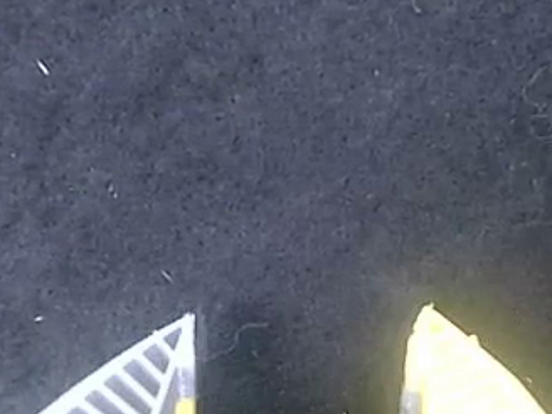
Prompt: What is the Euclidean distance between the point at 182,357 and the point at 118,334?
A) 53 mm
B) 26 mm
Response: B) 26 mm

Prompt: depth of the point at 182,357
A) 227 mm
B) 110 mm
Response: B) 110 mm

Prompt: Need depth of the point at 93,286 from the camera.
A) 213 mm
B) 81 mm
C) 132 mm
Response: C) 132 mm

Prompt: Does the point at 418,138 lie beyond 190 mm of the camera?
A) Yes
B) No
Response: B) No

